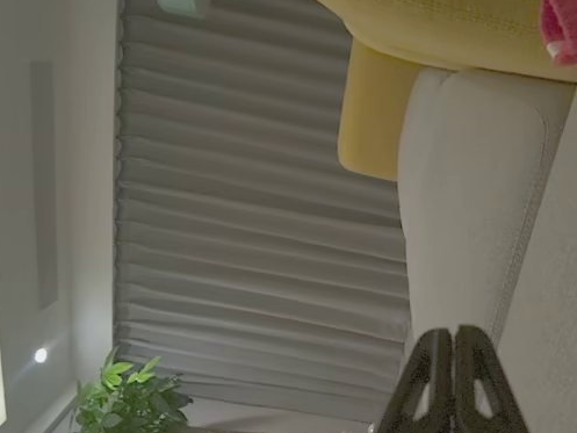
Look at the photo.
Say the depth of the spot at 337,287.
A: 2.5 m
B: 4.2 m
B
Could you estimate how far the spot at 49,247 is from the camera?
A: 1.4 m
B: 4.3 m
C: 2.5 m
B
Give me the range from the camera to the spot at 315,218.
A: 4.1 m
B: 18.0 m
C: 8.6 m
A
